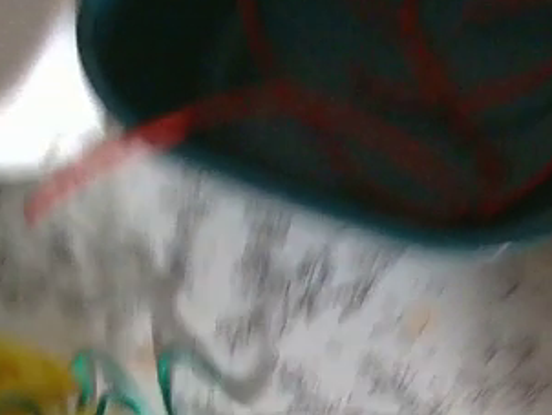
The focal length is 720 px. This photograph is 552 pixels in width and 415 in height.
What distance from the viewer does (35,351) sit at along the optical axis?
248 mm

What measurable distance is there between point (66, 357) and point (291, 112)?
122 mm

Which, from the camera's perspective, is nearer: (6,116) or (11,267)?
(6,116)

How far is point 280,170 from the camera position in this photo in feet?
0.83

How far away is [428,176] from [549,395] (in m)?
0.08

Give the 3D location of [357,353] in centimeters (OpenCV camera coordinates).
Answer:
(2.7, 4.9, 23.6)

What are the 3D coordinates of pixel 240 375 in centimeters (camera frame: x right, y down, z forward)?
(-1.2, 5.8, 24.6)

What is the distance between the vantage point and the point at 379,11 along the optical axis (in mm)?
254

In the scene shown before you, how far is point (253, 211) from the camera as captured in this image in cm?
25.7

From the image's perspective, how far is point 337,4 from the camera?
0.852 feet

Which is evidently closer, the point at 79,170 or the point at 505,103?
the point at 505,103

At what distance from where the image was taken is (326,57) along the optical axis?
0.26 m

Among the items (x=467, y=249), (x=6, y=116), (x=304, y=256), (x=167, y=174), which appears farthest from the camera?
(x=167, y=174)

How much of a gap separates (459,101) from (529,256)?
5.7 cm

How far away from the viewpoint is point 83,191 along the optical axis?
0.28 metres

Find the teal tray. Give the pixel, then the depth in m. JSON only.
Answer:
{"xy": [167, 79], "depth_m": 0.248}

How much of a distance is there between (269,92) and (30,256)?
0.11 m

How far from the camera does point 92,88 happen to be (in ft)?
0.68
